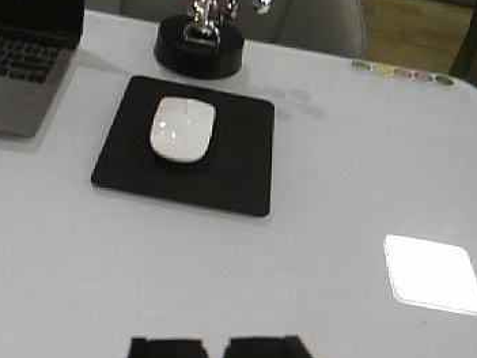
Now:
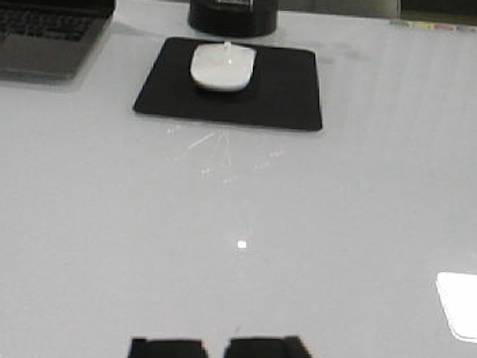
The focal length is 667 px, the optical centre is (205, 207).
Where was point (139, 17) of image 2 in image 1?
[106, 42]
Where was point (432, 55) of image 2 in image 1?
[386, 113]
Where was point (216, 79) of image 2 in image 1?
[175, 149]
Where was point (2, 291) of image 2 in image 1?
out of view
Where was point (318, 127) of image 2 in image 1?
[266, 212]
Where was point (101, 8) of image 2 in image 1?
[68, 34]
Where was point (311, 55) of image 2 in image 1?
[271, 108]
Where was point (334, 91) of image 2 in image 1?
[287, 161]
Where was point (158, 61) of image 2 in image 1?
[119, 114]
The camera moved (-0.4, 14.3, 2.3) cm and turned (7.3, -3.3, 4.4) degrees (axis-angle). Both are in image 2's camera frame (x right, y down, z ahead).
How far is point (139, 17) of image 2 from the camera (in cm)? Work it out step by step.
In image 1: (106, 42)
Lens distortion: small
Corrected for the turn = (106, 42) rotated by (-7.3, 3.3, -4.4) degrees = (138, 137)
Disparity in y = 137 - 17 = 120 px
Pixels from centre = 137 - 207 = -70 px
Depth = (focal length × move down - pixels from centre × move ahead) / disparity = (667 × 14.3 - (-70) × 2.3) / 120 = (9538.1 - (-161)) / 120 = 9699.1 / 120 = 80.8 cm
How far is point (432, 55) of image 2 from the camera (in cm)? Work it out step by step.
In image 1: (386, 113)
Lens distortion: small
Corrected for the turn = (386, 113) rotated by (-7.3, 3.3, -4.4) degrees = (421, 183)
Disparity in y = 183 - 55 = 128 px
Pixels from centre = 183 - 207 = -24 px
Depth = (focal length × move down - pixels from centre × move ahead) / disparity = (667 × 14.3 - (-24) × 2.3) / 128 = (9538.1 - (-55.2)) / 128 = 9593.3 / 128 = 74.9 cm
